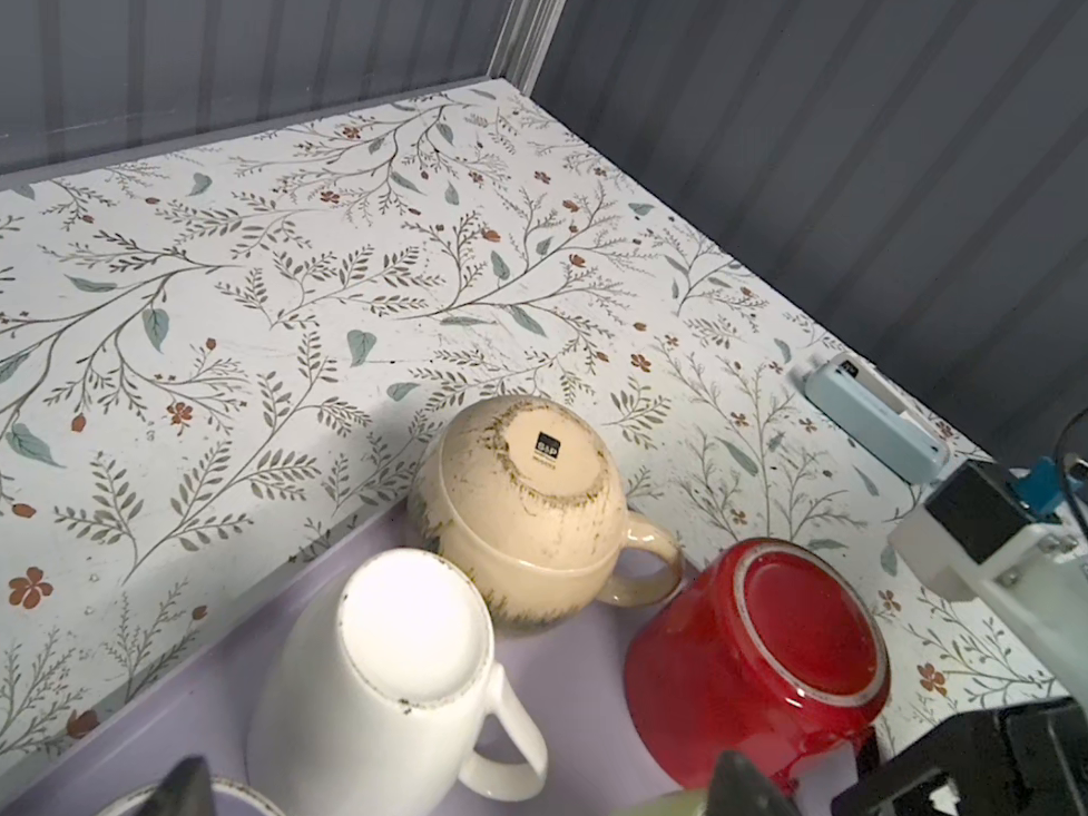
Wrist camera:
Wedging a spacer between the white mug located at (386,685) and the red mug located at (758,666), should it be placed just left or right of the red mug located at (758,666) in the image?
left
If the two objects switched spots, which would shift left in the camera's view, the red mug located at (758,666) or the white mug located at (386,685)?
the red mug
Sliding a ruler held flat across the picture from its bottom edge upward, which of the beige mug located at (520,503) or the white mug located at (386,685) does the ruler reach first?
the white mug
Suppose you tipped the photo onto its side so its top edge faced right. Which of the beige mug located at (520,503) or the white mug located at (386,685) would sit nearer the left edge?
the white mug
